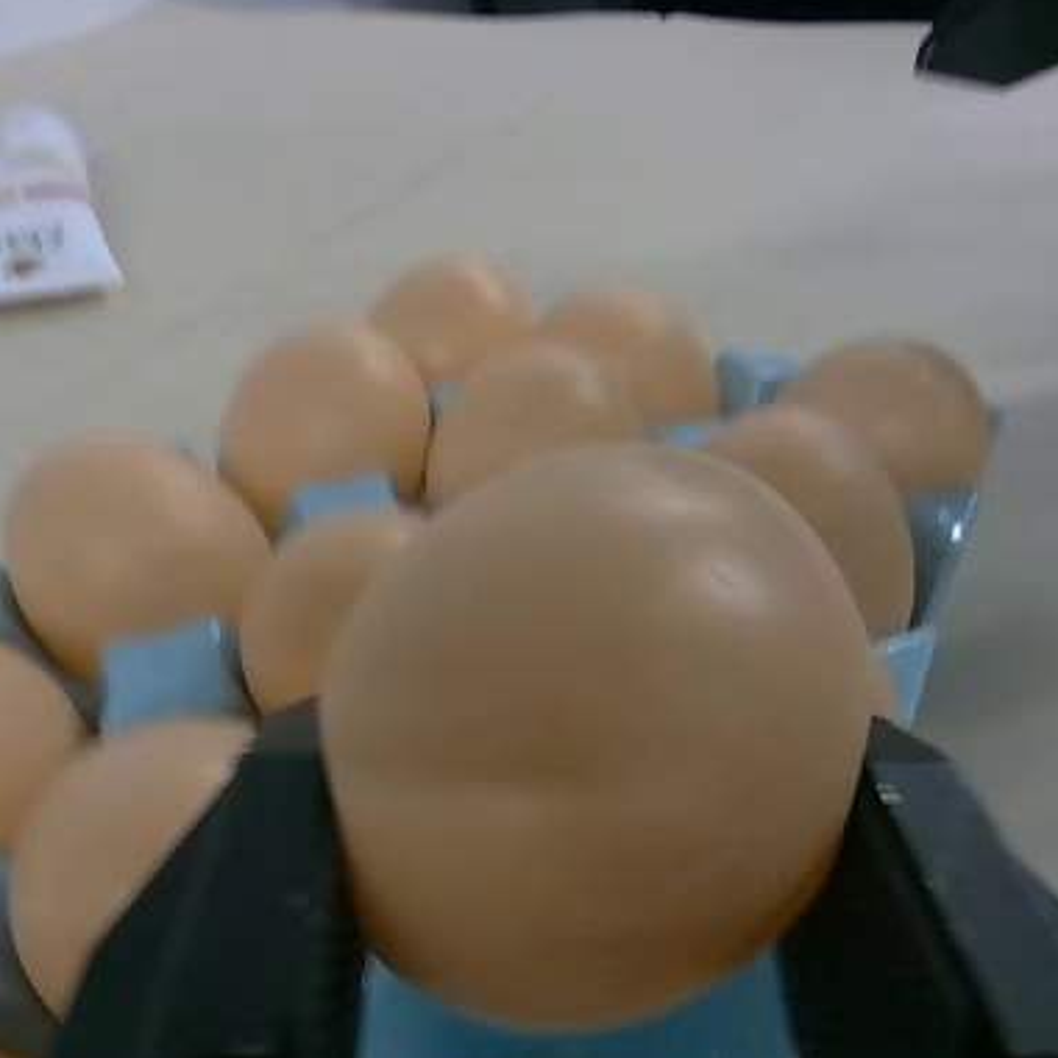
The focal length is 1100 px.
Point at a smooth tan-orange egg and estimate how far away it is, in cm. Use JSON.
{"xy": [594, 705], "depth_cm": 6.9}
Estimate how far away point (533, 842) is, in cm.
6.9
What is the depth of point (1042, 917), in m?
0.065
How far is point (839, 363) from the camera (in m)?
0.195
